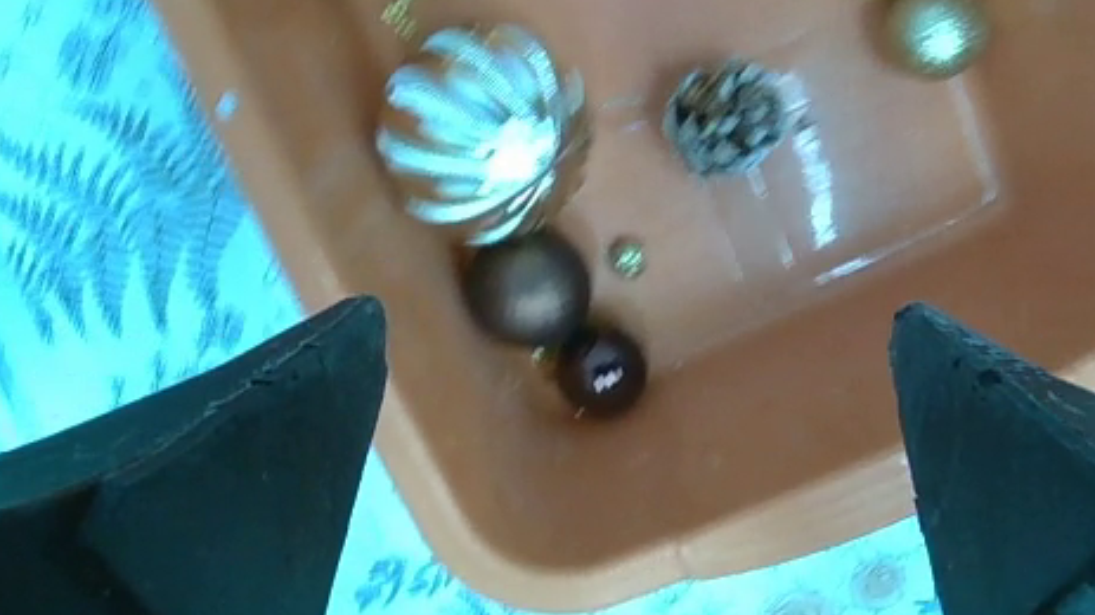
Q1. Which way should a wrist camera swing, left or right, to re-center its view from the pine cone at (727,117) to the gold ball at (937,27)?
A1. Right

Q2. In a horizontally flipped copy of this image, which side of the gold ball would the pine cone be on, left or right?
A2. Right

